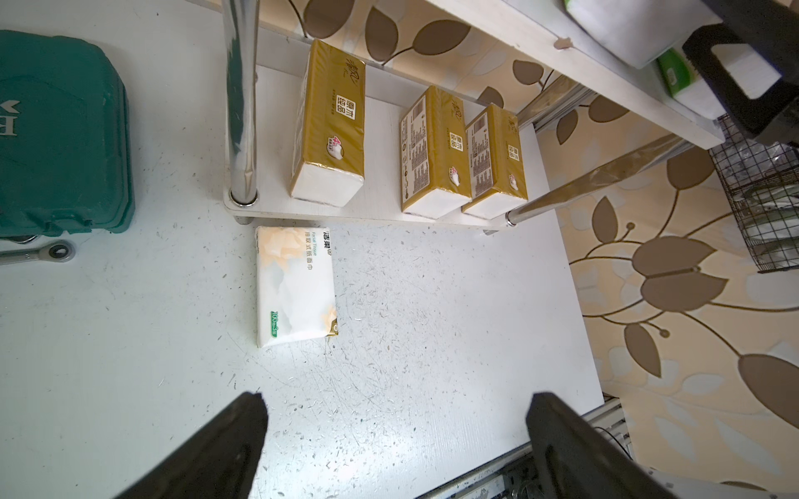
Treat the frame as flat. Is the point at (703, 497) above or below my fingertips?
below
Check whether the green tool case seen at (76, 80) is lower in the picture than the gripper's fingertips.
no
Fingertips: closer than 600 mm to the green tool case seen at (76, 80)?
yes
